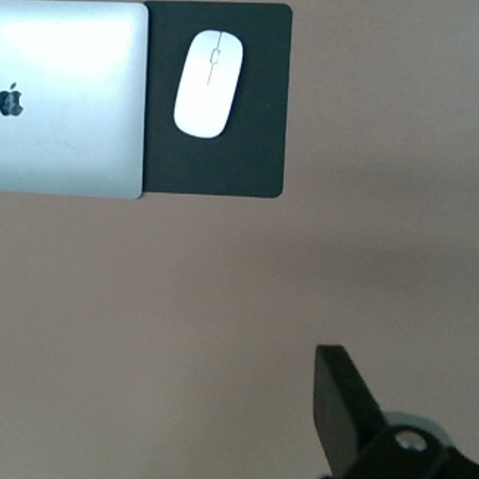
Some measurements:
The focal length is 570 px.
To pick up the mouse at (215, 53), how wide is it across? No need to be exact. About 6 cm.
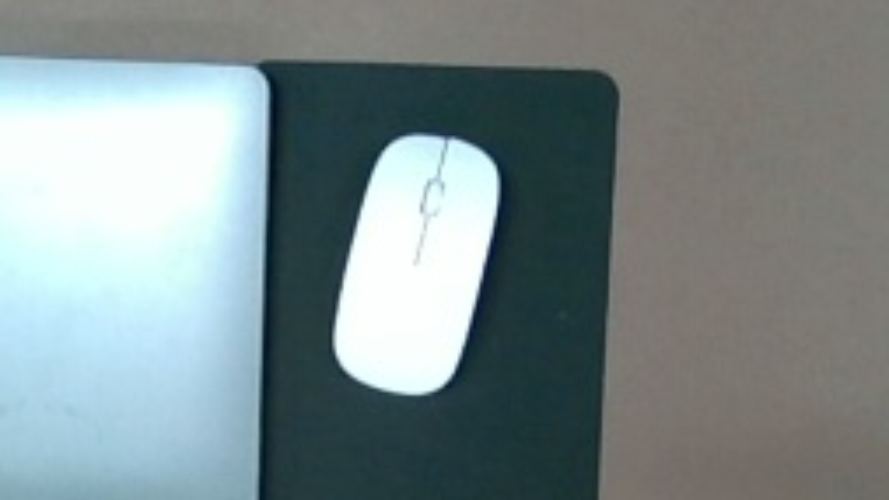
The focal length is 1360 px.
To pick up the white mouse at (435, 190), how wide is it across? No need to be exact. About 6 cm.
